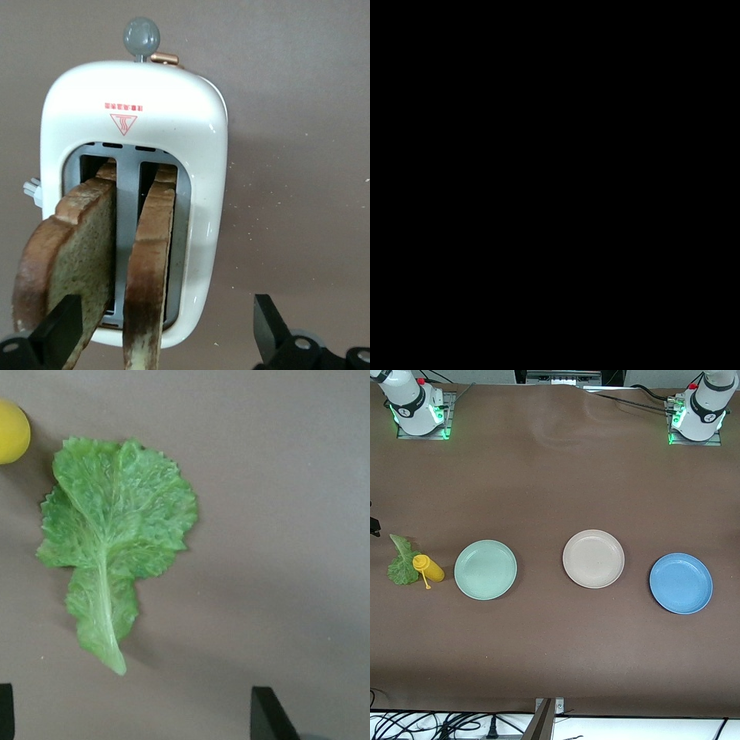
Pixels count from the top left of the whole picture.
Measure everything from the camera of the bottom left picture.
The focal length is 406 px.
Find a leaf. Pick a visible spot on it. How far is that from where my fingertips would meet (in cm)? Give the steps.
Where the fingertips would meet: at (135, 695), depth ~ 16.4 cm
Leaf: at (119, 519), depth ~ 29.8 cm
Forward = object depth - fingertip depth = 29.8 - 16.4 = 13.4 cm
Right of the fingertips ~ -2.1 cm
Down from the fingertips ~ -8.1 cm
Straight-line distance = sqrt(forward**2 + right**2 + down**2) = sqrt(13.4**2 + (-2.1)**2 + (-8.1)**2) = 15.8 cm
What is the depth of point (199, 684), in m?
0.351
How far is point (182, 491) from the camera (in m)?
0.308
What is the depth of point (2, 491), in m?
0.316
